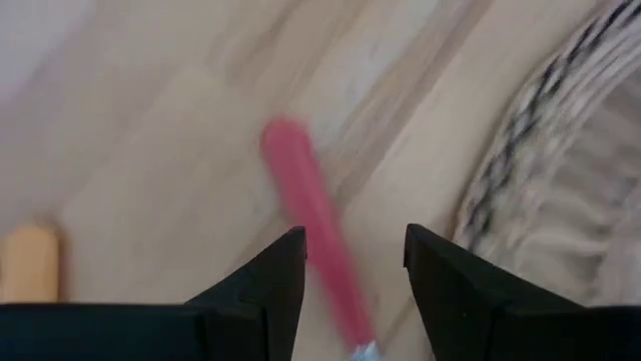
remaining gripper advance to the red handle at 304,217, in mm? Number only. 25
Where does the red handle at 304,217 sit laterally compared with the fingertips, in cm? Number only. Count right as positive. -1.8
